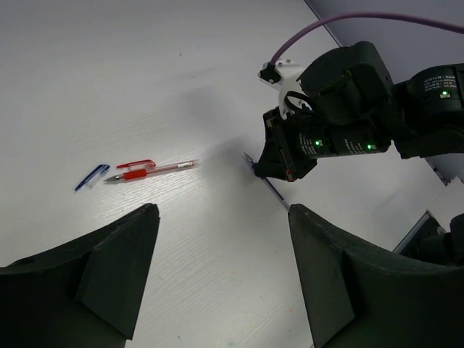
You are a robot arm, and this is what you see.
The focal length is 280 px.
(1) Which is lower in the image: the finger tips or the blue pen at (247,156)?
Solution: the finger tips
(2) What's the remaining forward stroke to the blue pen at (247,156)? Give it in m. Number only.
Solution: 0.245
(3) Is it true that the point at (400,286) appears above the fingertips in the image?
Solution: no
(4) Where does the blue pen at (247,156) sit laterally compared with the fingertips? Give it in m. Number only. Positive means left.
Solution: -0.029
